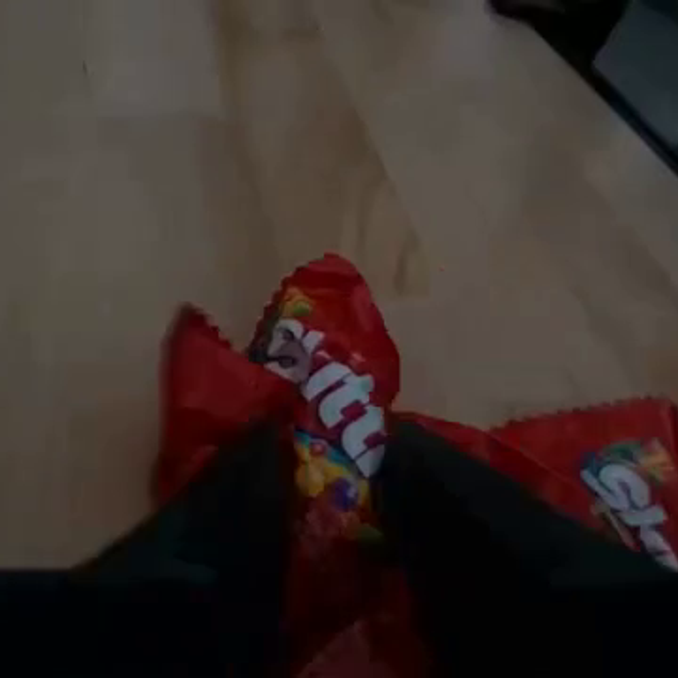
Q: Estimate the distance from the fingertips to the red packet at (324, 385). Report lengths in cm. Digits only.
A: 1.3
